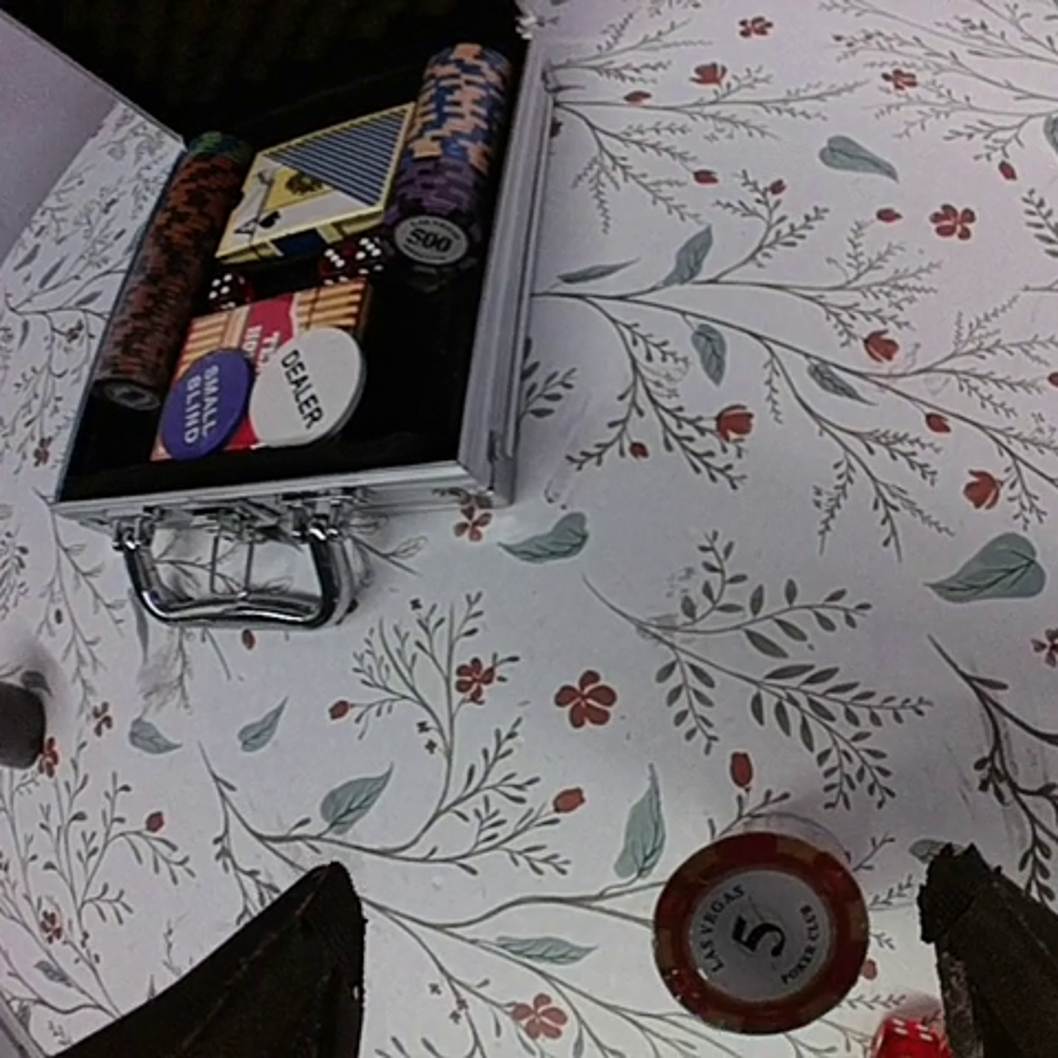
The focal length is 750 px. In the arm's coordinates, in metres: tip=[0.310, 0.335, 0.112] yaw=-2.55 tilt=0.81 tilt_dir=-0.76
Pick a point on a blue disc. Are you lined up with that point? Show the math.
Blue disc: at (206, 406)
Going straight down, the gripper lands at: (688, 877)
Offset right in the picture: about -0.178 m
Offset up in the picture: about 0.145 m
Picture right, in the arm's axes = (cos(yaw), sin(yaw)) = (cos(-2.55), sin(-2.55)) = (-0.830, -0.558)
Picture up, in the arm's axes = (-sin(yaw), cos(yaw)) = (0.558, -0.830)
Move = offset right * picture right + offset up * picture up = -0.178 * (-0.830, -0.558) + 0.145 * (0.558, -0.830) = (0.229, -0.021) m
New position = tip + move = (0.310, 0.335) + (0.229, -0.021) = (0.539, 0.314) m
Distance to move = sqrt(0.229^2 + (-0.021)^2) = 0.230 m
Lined up (within 0.02 m)? 0.230 >= 0.02, so no
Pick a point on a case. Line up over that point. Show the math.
Case: at (265, 71)
Going straight down, the gripper lands at: (688, 877)
Offset right in the picture: about -0.190 m
Offset up in the picture: about 0.324 m
Picture right, in the arm's axes = (cos(yaw), sin(yaw)) = (cos(-2.55), sin(-2.55)) = (-0.830, -0.558)
Picture up, in the arm's axes = (-sin(yaw), cos(yaw)) = (0.558, -0.830)
Move = offset right * picture right + offset up * picture up = -0.190 * (-0.830, -0.558) + 0.324 * (0.558, -0.830) = (0.338, -0.163) m
New position = tip + move = (0.310, 0.335) + (0.338, -0.163) = (0.648, 0.172) m
Distance to move = sqrt(0.338^2 + (-0.163)^2) = 0.375 m
Lined up before the move (within 0.02 m)? 0.375 >= 0.02, so no
